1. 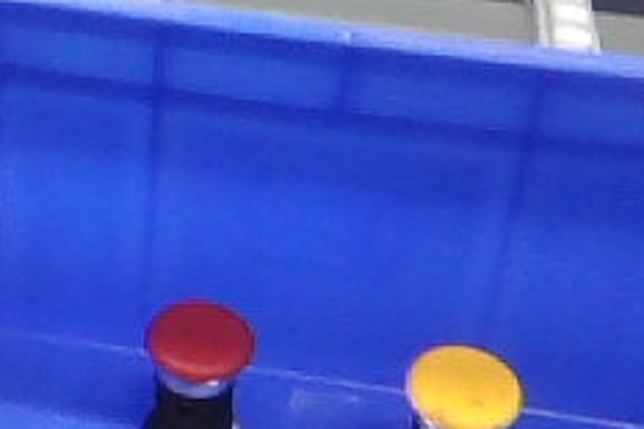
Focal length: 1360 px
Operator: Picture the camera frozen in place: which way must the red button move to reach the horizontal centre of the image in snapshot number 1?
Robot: Right.
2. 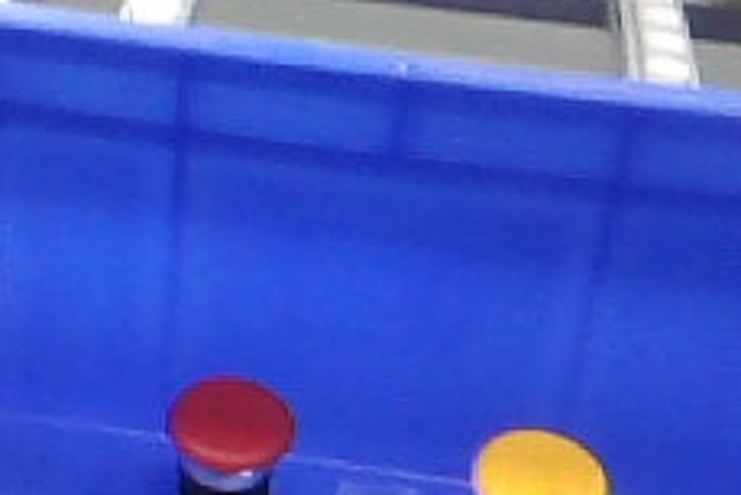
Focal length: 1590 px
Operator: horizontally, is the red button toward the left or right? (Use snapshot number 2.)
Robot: Left.
